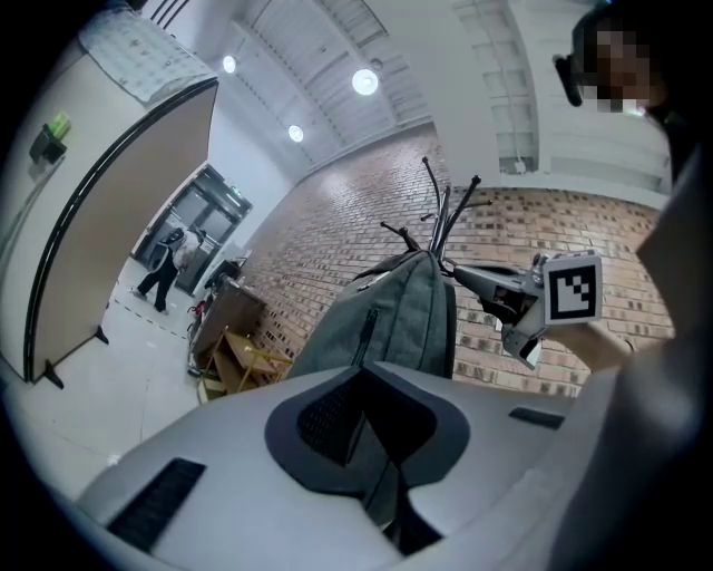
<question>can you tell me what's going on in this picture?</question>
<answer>it's a tilted fisheye view of a room with a brick wall, showing a backpack hanging on a coat rack, a gripper with a black and white square marker, and a person walking in the background.</answer>
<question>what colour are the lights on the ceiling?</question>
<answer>white</answer>
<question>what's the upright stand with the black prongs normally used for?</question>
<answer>hanging coats and bags</answer>
<question>Which is nearer in depth, the spot at (264, 354) or the bag at (401, 318)?</question>
<answer>The bag at (401, 318)</answer>
<question>Depth reading at the spot at (315, 185) (m)? No need to be exact.</question>
<answer>3.3 meters</answer>
